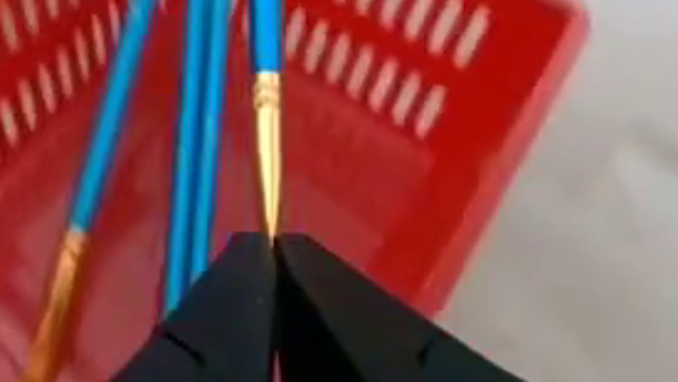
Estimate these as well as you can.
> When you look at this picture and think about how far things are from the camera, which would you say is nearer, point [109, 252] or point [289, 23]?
point [109, 252]
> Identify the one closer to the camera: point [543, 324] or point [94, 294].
point [94, 294]
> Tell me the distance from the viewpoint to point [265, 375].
6.8 cm
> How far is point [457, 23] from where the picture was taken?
19.6 cm
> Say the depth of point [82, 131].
19.9 cm
